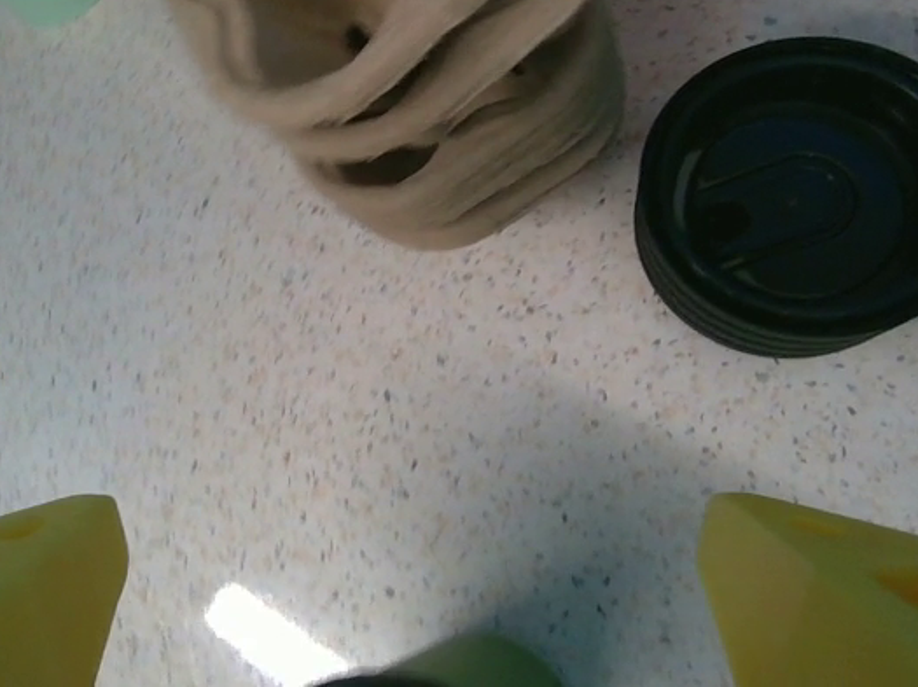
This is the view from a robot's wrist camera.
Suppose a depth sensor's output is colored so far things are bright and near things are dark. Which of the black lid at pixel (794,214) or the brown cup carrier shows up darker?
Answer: the brown cup carrier
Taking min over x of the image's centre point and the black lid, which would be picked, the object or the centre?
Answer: the centre
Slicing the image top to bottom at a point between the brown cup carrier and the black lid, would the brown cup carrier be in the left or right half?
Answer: left
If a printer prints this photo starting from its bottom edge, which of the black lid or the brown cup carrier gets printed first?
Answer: the black lid
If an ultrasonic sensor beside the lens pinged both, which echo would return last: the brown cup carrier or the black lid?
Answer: the black lid
